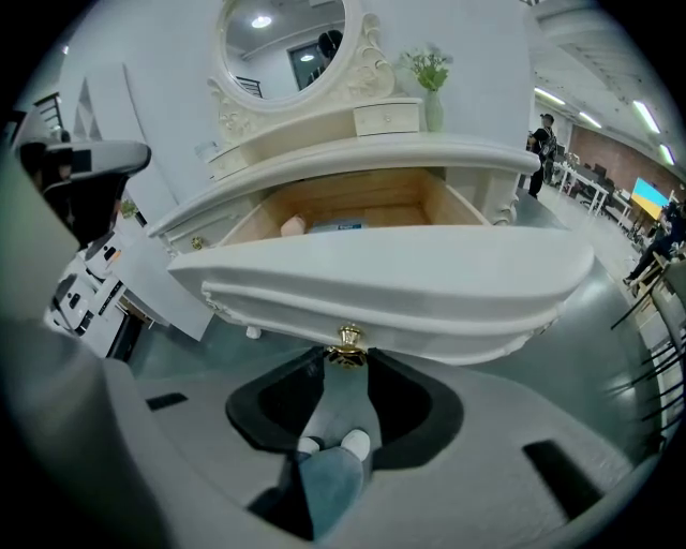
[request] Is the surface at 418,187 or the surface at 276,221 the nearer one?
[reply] surface at 418,187
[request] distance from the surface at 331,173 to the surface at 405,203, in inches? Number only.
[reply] 6.6
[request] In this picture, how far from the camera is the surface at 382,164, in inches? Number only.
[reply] 6.9
